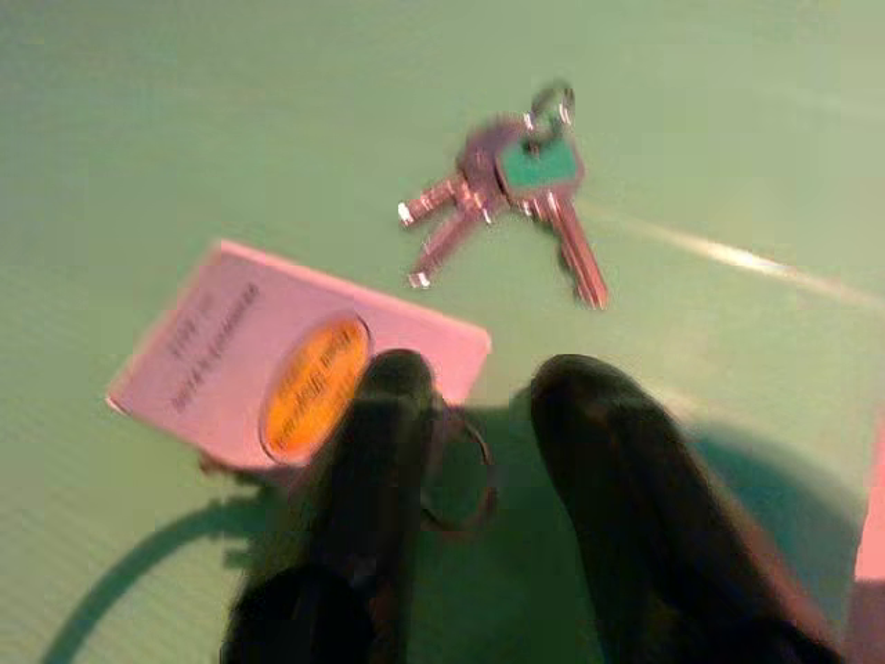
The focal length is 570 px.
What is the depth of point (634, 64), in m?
0.152
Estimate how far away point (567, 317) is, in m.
0.128
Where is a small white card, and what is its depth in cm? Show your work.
Location: (250, 370)
Opposite edges: (265, 469), (331, 277)
Size in the image = √((331 - 265)² + (469 - 277)²) = 203 px
Actual size ≈ 4.8 cm
Depth = focal length · actual size / size in the image = 570 · 4.8 / 203 = 13.5 cm
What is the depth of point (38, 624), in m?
0.115
